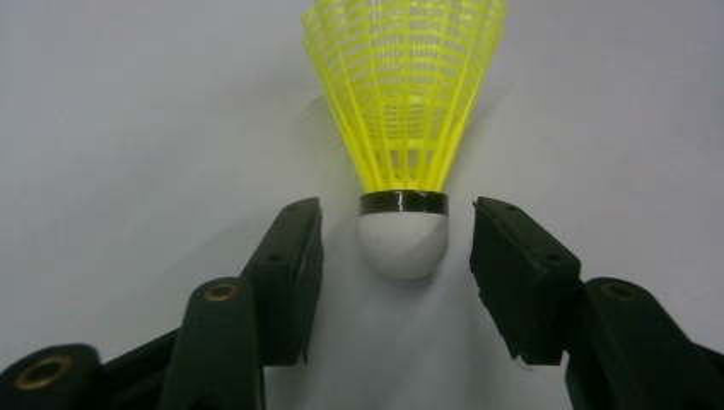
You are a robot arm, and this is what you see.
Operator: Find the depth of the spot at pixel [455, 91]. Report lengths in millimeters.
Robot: It's about 105 mm away.
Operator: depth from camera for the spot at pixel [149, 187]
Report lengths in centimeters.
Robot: The camera is 12 cm from the spot at pixel [149, 187].
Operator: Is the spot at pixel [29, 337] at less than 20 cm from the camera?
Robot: Yes.
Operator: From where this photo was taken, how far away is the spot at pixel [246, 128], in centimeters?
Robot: The depth is 14 cm.
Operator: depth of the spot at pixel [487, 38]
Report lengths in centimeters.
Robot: It's roughly 11 cm from the lens.
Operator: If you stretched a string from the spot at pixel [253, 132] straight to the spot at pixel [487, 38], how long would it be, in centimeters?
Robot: It's about 8 cm.
